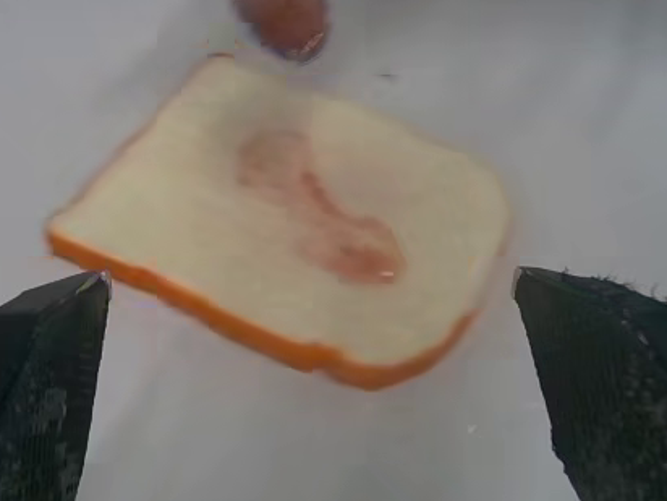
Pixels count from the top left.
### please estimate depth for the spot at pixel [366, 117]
Around 252 mm.

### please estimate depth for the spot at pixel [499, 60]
Around 289 mm.

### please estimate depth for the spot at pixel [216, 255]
Around 215 mm.

